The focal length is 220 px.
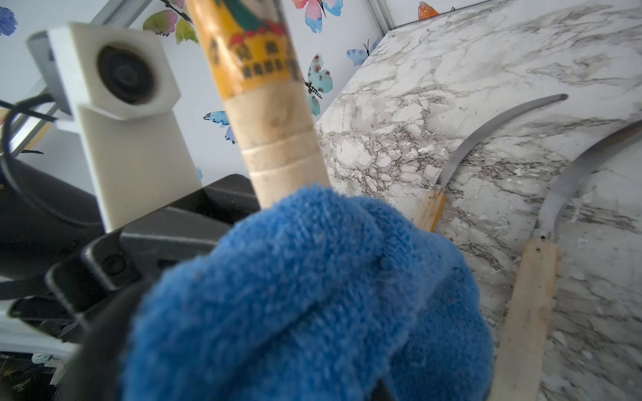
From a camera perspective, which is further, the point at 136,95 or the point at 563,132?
the point at 563,132

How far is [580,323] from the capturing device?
6.40 inches

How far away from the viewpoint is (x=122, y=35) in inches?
3.01

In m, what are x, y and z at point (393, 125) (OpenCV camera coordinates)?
(0.126, -0.124, 0.402)

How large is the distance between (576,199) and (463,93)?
0.205 metres

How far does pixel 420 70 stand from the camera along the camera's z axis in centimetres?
43.3

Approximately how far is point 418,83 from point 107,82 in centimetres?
45.4

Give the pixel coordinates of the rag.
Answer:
(305,294)

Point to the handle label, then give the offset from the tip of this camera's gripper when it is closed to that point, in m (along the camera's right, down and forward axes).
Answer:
(256, 52), offset (-0.019, -0.081, -0.046)

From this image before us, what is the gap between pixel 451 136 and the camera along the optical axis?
31.3cm

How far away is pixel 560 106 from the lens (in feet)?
0.806

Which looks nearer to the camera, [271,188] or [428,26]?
[271,188]

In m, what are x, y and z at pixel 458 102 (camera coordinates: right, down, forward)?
(0.205, -0.136, 0.337)

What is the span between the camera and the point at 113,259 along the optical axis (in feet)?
0.287

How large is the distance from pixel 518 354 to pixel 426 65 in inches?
17.17

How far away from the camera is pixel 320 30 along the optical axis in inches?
22.89

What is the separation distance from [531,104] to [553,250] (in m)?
0.176

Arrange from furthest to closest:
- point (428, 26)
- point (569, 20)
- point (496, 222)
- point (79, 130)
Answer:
1. point (428, 26)
2. point (569, 20)
3. point (496, 222)
4. point (79, 130)

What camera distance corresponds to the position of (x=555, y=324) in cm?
17.0
